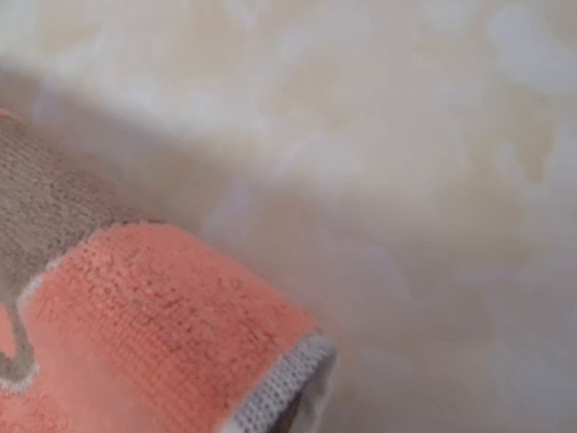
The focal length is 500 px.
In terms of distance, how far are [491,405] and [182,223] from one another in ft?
0.29

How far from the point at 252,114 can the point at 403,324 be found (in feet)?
0.22

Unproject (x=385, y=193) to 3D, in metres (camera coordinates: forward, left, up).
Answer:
(0.137, -0.024, 0.006)

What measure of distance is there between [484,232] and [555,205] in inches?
0.63

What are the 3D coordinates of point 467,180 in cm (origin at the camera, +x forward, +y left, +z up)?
(13.4, -4.2, 0.9)

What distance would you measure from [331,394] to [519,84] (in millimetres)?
86

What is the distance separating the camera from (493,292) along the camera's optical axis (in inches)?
5.08

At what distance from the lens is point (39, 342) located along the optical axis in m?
0.12

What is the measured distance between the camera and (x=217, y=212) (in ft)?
0.48

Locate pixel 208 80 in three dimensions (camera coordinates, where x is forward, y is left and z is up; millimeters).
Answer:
(153, 26, 40)

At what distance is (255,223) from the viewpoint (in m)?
0.14

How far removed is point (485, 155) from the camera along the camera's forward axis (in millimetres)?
133

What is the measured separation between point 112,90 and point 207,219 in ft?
0.18

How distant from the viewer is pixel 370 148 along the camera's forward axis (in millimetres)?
140

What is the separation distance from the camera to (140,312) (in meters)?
0.10

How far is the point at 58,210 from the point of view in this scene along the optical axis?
115mm

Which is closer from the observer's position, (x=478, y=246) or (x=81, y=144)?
(x=478, y=246)

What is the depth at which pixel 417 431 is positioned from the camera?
0.421ft

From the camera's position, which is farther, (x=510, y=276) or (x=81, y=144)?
(x=81, y=144)
